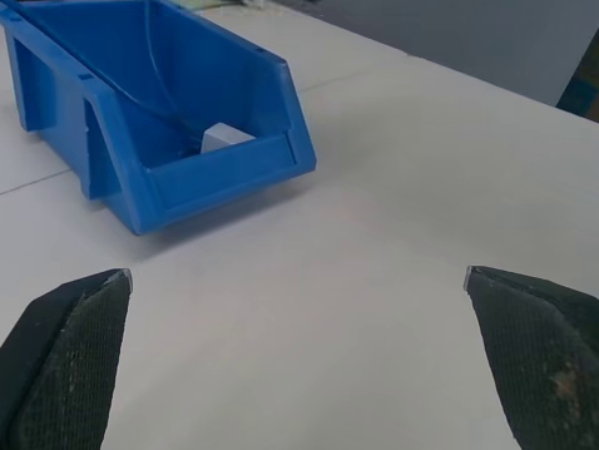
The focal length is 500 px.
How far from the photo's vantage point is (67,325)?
6.7 cm

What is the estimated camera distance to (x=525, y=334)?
0.084 meters

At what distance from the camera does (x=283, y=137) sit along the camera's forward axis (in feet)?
0.969

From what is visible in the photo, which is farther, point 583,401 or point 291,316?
point 291,316

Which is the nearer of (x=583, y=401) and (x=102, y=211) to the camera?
(x=583, y=401)

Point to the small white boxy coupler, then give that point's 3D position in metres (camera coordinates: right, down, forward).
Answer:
(226,133), at (-0.046, -0.057, 0.308)

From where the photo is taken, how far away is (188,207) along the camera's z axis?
9.92 inches

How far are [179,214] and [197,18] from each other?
0.523 feet

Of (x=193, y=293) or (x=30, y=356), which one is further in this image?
(x=193, y=293)

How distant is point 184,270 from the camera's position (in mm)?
261

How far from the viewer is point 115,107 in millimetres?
232

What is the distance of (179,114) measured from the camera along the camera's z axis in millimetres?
363

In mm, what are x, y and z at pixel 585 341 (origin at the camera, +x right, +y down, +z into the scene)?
(40, 16, 71)

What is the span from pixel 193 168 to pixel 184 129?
11.9cm

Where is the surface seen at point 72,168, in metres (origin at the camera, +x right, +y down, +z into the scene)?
(-0.144, -0.036, 0.304)

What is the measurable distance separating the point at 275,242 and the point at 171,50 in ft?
0.540

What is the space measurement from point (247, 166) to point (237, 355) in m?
0.108

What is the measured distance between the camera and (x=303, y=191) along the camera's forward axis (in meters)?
0.349
